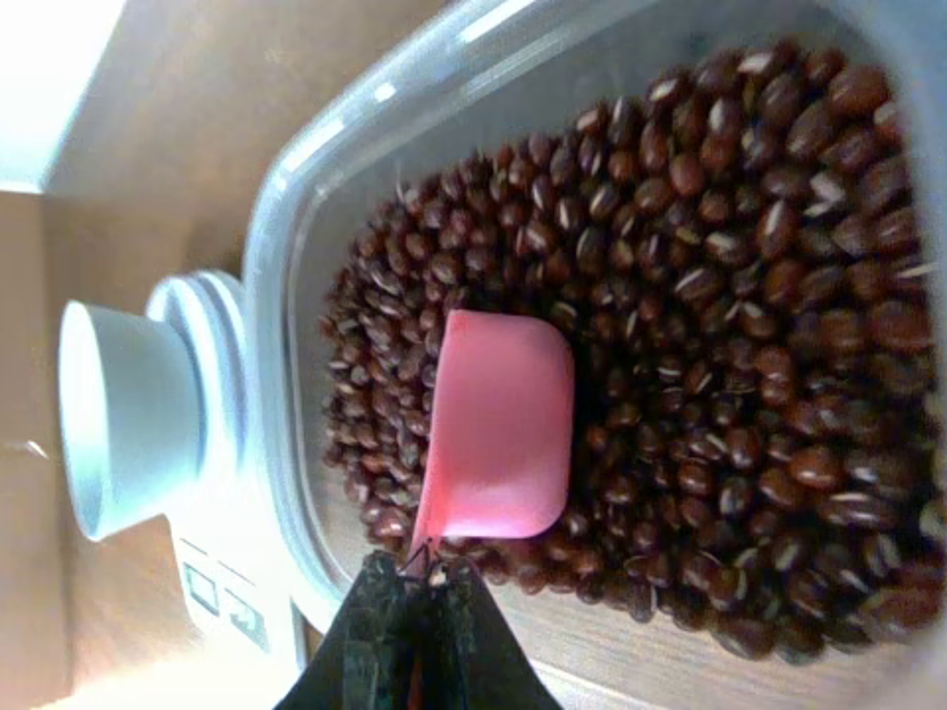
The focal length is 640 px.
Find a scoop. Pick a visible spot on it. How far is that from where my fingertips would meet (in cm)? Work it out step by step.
Where the fingertips would meet: at (431, 589), depth ≈ 9.5 cm
Scoop: at (502, 425), depth ≈ 10.8 cm
Ahead = object depth - fingertip depth = 10.8 - 9.5 = 1.3 cm
Right of the fingertips ≈ 1.2 cm
Down from the fingertips ≈ -2.3 cm
Total distance = √(ahead² + right² + down²) = √(1.3² + 1.2² + (-2.3)²) = 2.9 cm
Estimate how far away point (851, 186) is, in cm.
8.6
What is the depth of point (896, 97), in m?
0.080
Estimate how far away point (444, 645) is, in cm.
6.7
